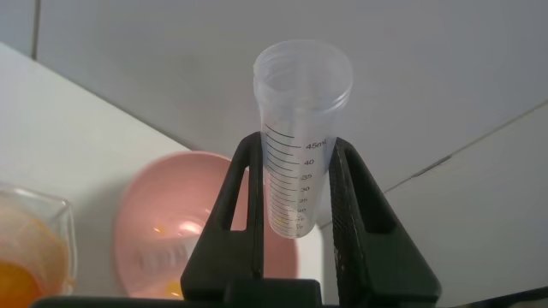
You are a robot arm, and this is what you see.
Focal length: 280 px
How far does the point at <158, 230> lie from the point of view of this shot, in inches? approximately 9.2 in
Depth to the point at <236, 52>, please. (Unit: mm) approximately 243 mm
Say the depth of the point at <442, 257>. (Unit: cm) approximately 42.6 cm
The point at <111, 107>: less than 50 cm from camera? yes
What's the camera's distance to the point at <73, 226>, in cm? approximately 21.3 cm
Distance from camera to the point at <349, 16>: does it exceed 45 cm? no
